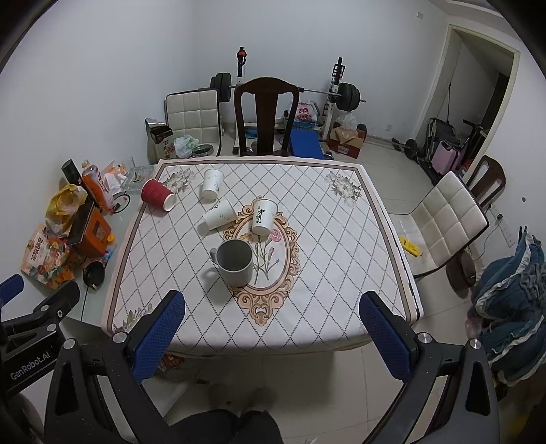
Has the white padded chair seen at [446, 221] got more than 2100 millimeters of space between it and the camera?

no

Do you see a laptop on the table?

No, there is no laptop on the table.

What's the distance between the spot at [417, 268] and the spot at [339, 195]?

650 millimeters

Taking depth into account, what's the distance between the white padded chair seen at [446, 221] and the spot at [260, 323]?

1090 millimeters

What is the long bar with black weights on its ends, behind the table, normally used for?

It is a barbell, normally used for weightlifting and strength training.

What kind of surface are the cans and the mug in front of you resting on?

They are on a dining table with a white, diamond-patterned top and brown decorative designs.

